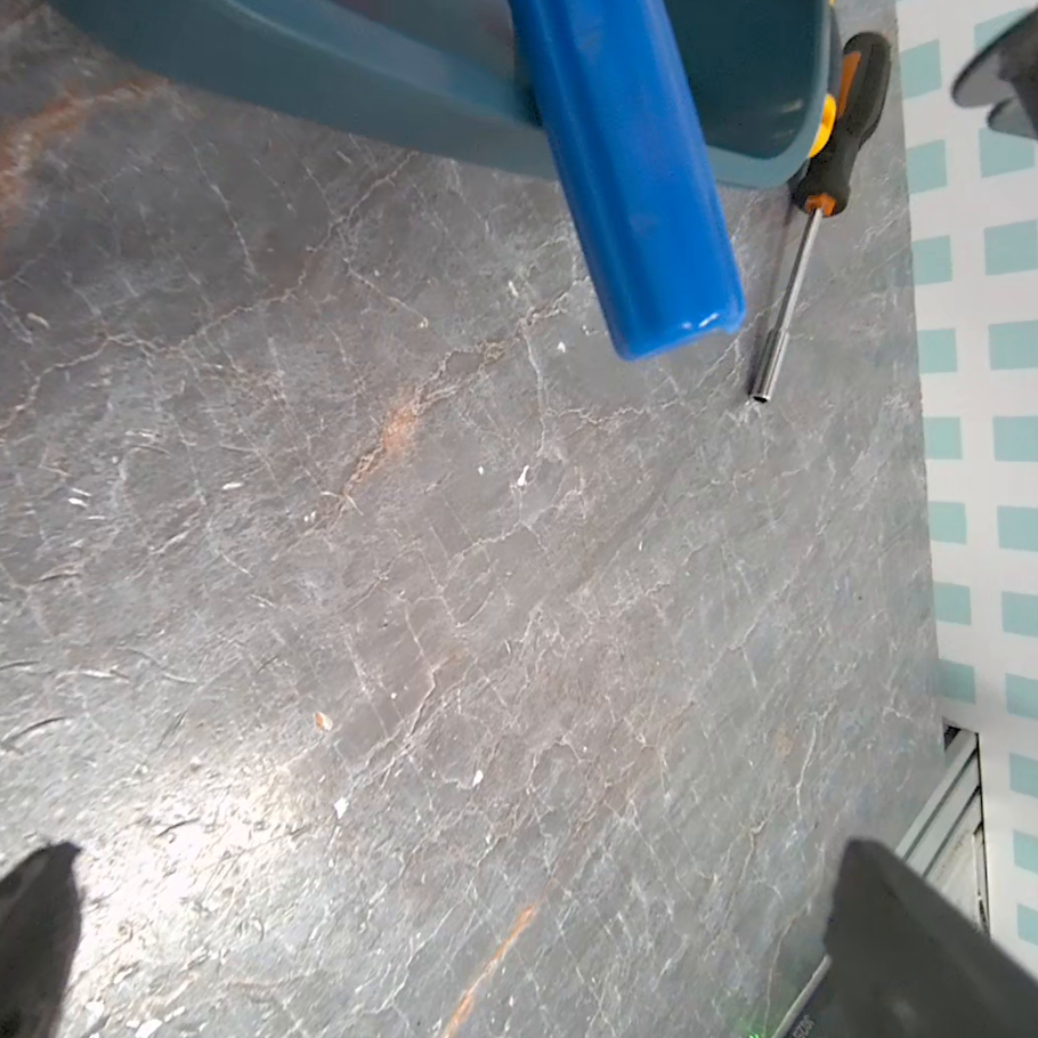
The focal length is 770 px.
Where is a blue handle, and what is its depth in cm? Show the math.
Pixel: (598, 46)
Opposite edges: (532, 86), (676, 41)
Size in the image = sqrt((676 - 532)^2 + (86 - 41)^2) = 151 px
Physical size: about 2.7 cm
Depth = focal length * physical size / size in the image = 770 * 2.7 / 151 = 13.8 cm
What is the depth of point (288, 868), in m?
0.21
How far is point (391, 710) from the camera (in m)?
0.23
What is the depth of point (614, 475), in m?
0.30
